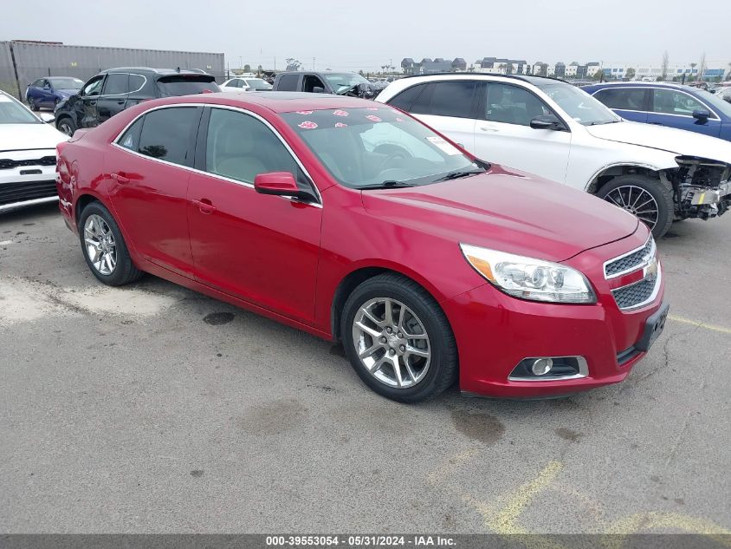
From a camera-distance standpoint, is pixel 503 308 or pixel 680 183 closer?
pixel 503 308

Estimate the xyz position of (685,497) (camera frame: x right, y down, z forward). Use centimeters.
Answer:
(142, 99, 265)

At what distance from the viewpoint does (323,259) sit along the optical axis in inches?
135

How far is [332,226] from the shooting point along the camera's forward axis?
338cm

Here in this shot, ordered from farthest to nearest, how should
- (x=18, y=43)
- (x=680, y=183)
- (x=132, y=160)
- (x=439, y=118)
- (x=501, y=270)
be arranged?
(x=18, y=43), (x=439, y=118), (x=680, y=183), (x=132, y=160), (x=501, y=270)

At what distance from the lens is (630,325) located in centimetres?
305

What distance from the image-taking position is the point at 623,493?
8.81ft

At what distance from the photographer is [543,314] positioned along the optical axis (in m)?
2.85

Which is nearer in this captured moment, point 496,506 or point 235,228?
point 496,506

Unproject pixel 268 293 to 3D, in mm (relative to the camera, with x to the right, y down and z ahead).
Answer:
(-622, 122, 3818)

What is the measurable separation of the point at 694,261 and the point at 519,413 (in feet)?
12.6

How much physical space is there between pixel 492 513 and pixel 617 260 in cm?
143

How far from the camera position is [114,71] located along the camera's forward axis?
12059 mm

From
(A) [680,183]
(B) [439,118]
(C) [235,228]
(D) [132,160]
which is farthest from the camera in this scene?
(B) [439,118]

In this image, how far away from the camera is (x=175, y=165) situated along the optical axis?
4.25m

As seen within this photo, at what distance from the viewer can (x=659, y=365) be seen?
3851 mm

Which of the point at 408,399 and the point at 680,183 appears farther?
the point at 680,183

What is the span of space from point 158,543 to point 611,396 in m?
2.53

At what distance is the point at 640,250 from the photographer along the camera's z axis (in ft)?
10.8

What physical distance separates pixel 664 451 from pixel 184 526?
7.54 feet

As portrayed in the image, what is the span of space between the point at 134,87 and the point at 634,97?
935 cm

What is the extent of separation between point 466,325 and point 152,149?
2.85 meters

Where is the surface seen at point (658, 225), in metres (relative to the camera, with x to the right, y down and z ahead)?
(3.13, -0.52, 6.38)
